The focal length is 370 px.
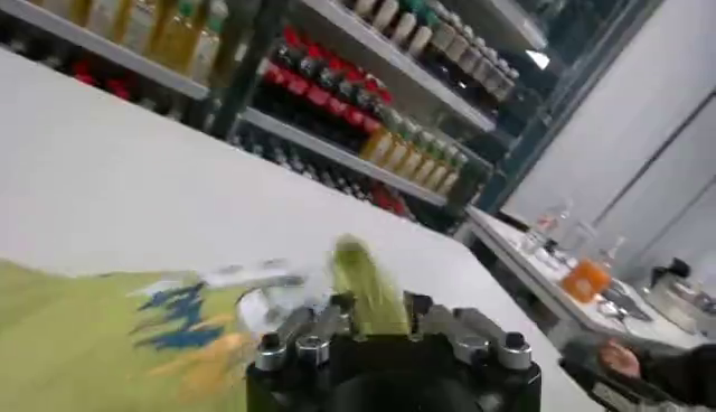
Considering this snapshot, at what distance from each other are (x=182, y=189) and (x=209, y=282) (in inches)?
5.55

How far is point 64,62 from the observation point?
95.1 centimetres

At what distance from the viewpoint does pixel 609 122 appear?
8.299ft

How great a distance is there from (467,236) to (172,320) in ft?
4.106

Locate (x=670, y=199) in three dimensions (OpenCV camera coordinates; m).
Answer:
(2.761, -0.098, 3.243)

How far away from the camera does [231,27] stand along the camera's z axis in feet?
3.123

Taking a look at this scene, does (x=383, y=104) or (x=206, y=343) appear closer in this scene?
(x=206, y=343)

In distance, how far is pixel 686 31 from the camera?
234.7cm

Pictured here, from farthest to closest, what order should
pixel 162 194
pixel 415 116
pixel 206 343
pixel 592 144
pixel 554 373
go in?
1. pixel 592 144
2. pixel 415 116
3. pixel 554 373
4. pixel 162 194
5. pixel 206 343

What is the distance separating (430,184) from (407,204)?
0.254 m

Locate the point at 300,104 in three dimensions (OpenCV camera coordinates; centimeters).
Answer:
(-17.7, -32.1, 111.5)

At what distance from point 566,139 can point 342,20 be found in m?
2.055

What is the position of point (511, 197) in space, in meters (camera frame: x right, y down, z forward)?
(1.068, -0.093, 2.577)

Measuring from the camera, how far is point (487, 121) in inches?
55.73

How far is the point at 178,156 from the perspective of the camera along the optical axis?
45.4cm

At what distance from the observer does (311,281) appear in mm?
398

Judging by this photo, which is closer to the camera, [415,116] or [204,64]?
[204,64]

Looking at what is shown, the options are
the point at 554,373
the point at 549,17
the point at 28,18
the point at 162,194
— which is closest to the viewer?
the point at 162,194

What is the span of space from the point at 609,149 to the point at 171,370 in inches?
124.52

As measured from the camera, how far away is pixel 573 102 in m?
2.346

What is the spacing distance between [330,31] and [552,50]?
2.690 feet

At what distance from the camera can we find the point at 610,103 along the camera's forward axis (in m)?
2.437

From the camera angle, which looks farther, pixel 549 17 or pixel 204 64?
pixel 549 17
